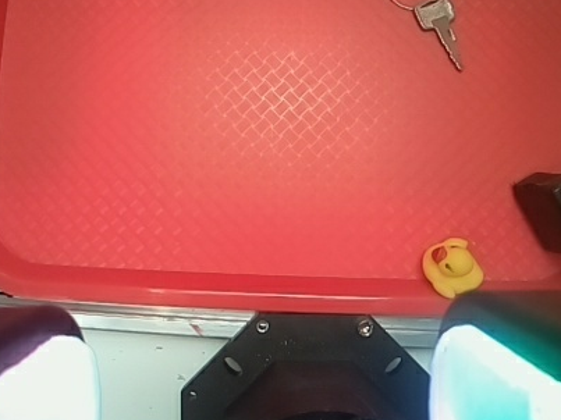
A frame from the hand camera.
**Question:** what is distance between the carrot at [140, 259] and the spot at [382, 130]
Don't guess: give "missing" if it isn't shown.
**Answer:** missing

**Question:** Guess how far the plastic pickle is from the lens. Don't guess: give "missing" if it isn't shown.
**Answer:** missing

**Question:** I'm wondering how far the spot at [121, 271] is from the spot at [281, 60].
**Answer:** Roughly 6.6 inches in a straight line.

